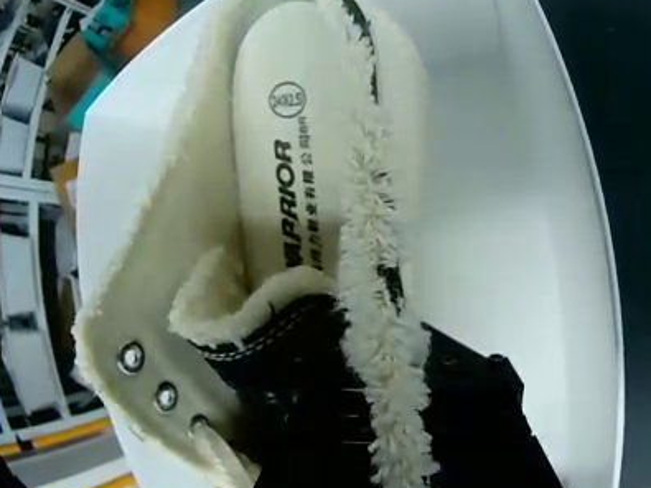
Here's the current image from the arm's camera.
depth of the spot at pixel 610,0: 14 cm
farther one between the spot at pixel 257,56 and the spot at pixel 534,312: the spot at pixel 534,312
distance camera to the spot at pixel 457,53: 20 cm
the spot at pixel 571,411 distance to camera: 17 cm
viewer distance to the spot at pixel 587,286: 17 cm
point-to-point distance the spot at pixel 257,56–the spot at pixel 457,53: 16 cm
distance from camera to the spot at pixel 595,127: 16 cm
